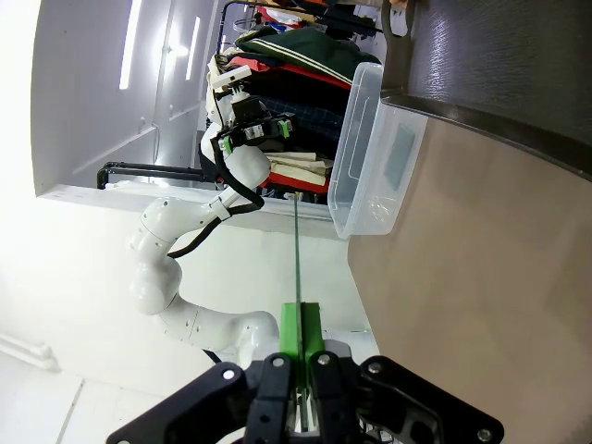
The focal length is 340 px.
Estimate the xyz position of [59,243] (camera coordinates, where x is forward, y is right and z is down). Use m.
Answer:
(1.759, -1.512, 0.093)

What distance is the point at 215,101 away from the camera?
59.6 centimetres

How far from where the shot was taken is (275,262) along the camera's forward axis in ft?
6.447

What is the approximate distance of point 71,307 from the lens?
77.52 inches

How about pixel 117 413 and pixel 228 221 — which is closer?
pixel 228 221

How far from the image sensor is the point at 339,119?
1652mm

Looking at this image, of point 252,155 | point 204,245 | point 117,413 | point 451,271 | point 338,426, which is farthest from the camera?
point 117,413

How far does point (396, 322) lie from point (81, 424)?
2.787 meters

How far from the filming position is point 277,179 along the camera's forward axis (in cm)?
198.7

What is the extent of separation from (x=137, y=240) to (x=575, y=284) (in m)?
0.829

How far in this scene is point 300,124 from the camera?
5.451ft

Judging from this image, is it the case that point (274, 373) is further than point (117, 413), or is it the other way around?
point (117, 413)

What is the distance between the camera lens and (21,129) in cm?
142.0

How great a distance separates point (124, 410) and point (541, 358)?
9.903 ft

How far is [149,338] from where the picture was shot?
2.139m

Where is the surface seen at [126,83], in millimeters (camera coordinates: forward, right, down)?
(2648, -1597, -1362)

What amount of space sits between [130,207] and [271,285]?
0.965 m

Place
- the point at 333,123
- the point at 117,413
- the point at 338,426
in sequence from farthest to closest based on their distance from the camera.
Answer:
the point at 117,413 > the point at 333,123 > the point at 338,426

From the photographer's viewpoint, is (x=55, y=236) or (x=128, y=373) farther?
(x=128, y=373)

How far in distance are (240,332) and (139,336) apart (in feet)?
5.464

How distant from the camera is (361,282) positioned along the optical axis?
770 millimetres

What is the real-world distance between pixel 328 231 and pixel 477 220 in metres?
1.632

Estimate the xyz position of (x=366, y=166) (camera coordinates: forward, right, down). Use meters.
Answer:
(0.538, 0.116, -0.103)
